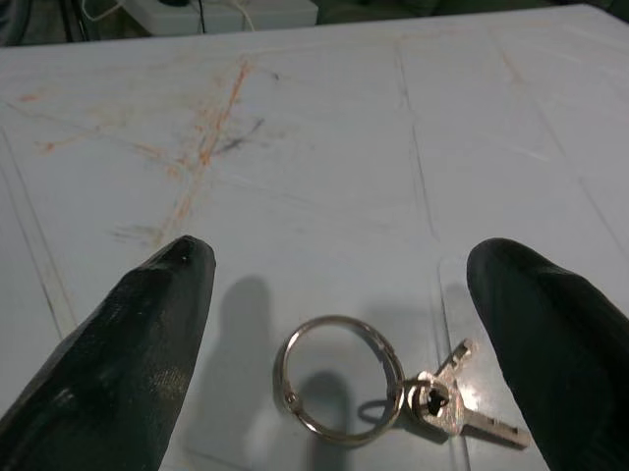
Could you check which is nearer to the camera, the surface at (121, 312) or the surface at (157, 102)?
1: the surface at (121, 312) 2: the surface at (157, 102)
1

Say how far the surface at (193, 229) is from the surface at (157, 102).
1: 19.5 cm 2: 9.1 cm
2

Is the surface at (449, 355) at a shallower depth than the surface at (104, 325)?
1: Yes 2: No
2

Between the surface at (260, 445) and the surface at (98, 156), which is at greater depth?
1: the surface at (98, 156) 2: the surface at (260, 445)
1

